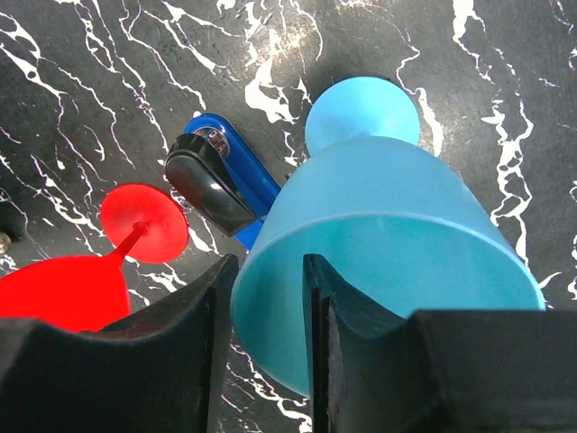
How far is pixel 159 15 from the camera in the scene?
0.219m

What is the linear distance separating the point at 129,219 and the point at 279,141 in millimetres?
141

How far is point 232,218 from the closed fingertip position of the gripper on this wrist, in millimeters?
77

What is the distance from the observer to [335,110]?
23.1 cm

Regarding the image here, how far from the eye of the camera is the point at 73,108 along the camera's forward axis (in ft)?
0.828

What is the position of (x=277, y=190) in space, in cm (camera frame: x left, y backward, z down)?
(0.9, -26.1, -2.1)

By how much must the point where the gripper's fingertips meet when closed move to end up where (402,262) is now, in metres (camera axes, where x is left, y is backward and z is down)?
(-0.057, -0.005, 0.002)

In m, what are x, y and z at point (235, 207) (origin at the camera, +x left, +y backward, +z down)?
(0.032, -0.215, -0.008)

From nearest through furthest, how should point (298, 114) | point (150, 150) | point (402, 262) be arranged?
point (402, 262), point (298, 114), point (150, 150)

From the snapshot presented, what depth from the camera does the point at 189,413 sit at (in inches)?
3.03

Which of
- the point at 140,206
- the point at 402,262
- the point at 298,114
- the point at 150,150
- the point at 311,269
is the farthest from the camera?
the point at 140,206

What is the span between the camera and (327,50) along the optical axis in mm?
218

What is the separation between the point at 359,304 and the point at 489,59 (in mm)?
199

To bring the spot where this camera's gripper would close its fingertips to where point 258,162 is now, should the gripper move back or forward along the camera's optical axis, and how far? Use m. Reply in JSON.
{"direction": "forward", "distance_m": 0.105}

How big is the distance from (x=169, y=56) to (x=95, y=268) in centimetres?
14.1

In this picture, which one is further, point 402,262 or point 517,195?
point 517,195

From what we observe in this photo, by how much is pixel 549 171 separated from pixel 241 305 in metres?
0.235

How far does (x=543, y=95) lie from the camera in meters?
0.218

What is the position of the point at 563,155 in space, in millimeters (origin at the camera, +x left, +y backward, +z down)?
(-182, -234, -43)

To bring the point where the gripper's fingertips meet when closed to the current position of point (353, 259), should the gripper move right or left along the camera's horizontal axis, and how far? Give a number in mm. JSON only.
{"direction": "right", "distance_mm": 38}

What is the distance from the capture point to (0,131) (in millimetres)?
267

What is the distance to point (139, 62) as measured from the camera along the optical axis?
0.765 ft

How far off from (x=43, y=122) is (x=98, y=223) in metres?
0.086

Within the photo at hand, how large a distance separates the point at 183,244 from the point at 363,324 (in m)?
0.245

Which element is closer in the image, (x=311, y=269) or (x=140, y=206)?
(x=311, y=269)

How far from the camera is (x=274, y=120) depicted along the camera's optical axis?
24.2cm
